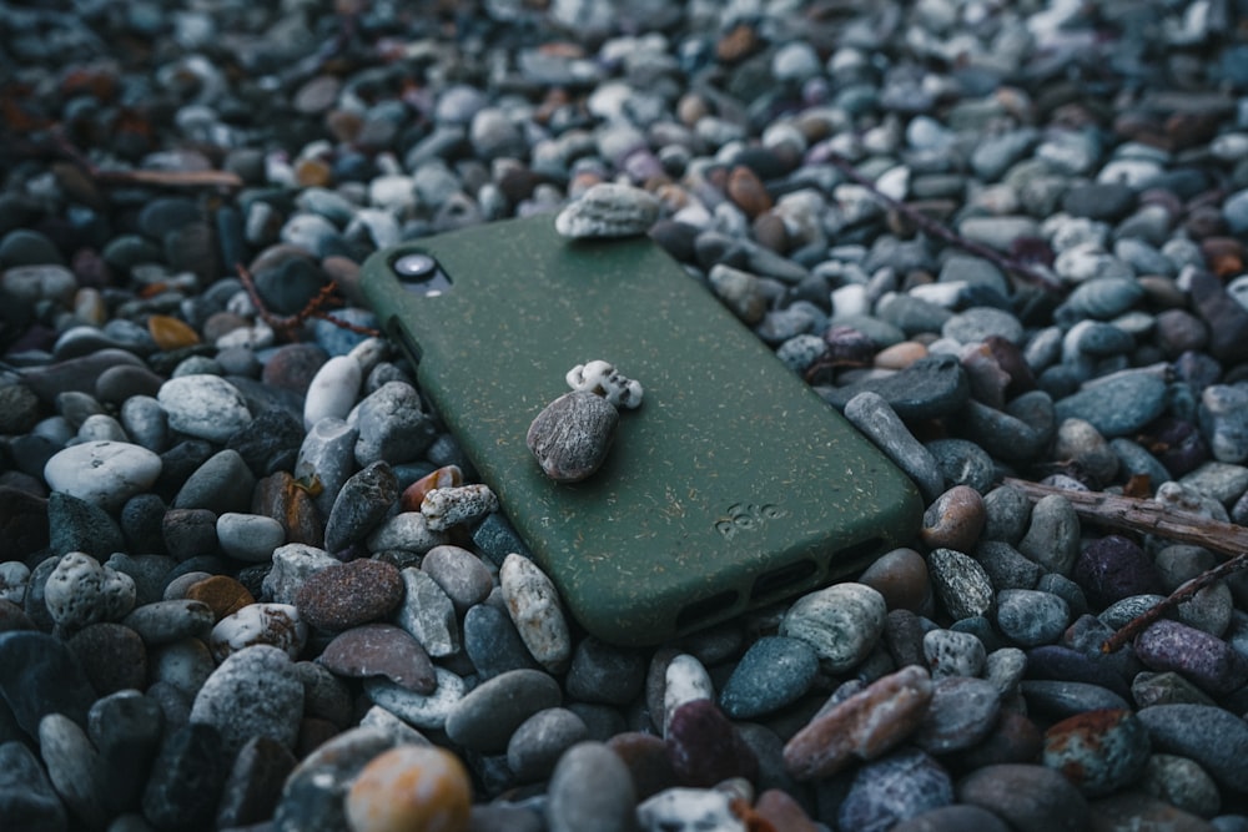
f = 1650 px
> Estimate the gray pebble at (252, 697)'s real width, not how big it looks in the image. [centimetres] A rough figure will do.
around 2 centimetres
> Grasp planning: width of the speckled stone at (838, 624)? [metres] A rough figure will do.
around 0.02 metres
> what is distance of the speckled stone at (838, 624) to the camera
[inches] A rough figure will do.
around 14 inches
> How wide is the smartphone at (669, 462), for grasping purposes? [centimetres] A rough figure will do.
around 8 centimetres
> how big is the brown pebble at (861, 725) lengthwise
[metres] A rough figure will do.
around 0.03 metres
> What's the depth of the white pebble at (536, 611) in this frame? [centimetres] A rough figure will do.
around 37 centimetres
